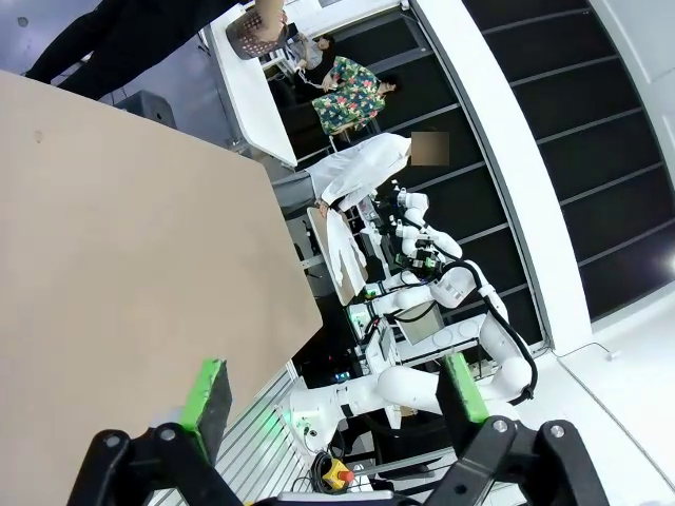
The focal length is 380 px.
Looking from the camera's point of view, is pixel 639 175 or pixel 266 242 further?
pixel 639 175

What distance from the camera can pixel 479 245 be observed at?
416.9 centimetres

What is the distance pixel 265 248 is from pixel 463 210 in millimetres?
3537

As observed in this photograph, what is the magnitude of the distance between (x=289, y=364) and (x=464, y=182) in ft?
11.33

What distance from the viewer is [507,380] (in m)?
0.96

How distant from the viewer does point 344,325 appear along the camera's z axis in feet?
6.75

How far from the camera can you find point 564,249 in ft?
12.13

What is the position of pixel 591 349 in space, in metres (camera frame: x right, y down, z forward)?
(2.865, 1.017, 3.568)

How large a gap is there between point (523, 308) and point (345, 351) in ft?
10.18

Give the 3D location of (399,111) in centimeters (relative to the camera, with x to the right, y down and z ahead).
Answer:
(69.1, -163.5, 398.7)

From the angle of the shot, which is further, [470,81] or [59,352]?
[470,81]

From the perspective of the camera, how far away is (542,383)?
11.815ft

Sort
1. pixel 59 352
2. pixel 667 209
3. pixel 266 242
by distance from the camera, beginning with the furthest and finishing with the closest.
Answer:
pixel 667 209 > pixel 266 242 > pixel 59 352

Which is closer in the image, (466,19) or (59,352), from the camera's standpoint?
(59,352)

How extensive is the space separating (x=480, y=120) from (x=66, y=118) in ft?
13.00

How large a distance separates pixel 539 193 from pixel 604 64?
1835 mm

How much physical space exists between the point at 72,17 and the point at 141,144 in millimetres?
2016

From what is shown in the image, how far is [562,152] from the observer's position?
11.601ft

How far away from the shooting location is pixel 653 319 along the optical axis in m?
3.17

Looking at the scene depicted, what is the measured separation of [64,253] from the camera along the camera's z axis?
0.39 metres

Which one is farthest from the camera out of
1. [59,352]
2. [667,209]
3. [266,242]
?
[667,209]

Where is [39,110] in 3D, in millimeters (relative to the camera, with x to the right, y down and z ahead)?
(-414, -208, 389)

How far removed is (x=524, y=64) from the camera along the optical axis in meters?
3.45
